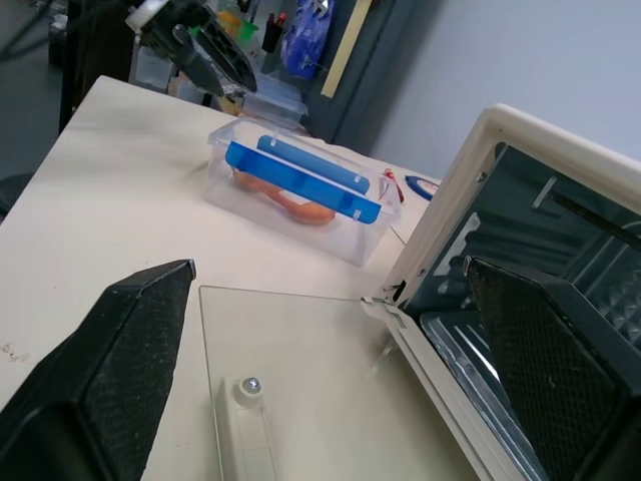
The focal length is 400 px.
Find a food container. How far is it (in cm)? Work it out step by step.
Pixel: (270, 177)
Opposite edges: (212, 150), (387, 227)
Size in pixels = sqrt((387 - 212)^2 + (227 - 150)^2) = 191 px
Physical size: about 18.8 cm
Depth = focal length * physical size / size in pixels = 400 * 18.8 / 191 = 39.4 cm
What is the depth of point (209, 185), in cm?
40.9
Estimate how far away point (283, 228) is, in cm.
43.2
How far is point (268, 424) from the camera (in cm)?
21.9
